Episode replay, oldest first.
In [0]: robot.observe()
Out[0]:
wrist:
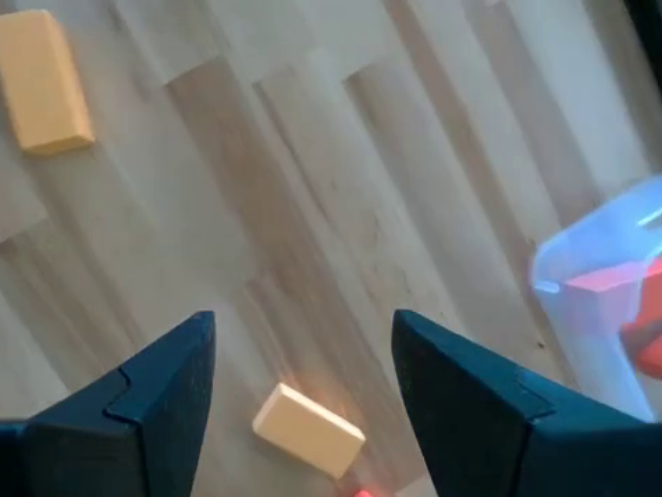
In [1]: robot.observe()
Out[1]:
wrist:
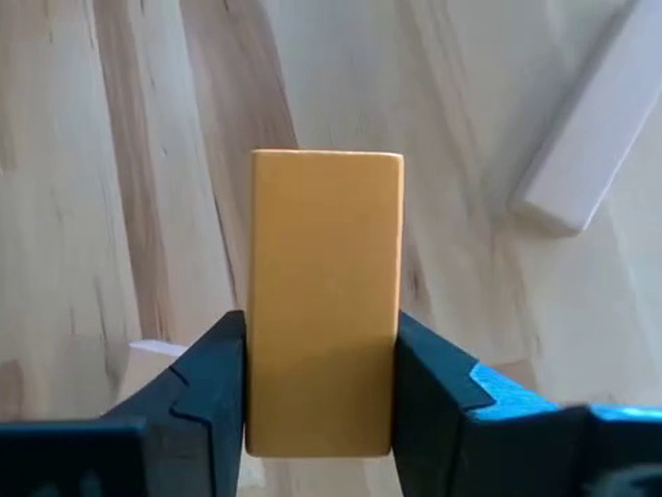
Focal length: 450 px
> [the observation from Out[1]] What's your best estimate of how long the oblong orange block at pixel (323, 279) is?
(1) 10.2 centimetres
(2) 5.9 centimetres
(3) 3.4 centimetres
2
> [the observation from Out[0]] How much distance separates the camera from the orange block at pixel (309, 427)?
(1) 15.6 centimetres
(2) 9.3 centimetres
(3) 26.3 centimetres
3
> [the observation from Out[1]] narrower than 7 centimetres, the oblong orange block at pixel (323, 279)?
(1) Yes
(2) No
1
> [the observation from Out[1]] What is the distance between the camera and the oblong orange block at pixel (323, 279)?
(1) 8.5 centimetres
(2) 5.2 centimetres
1
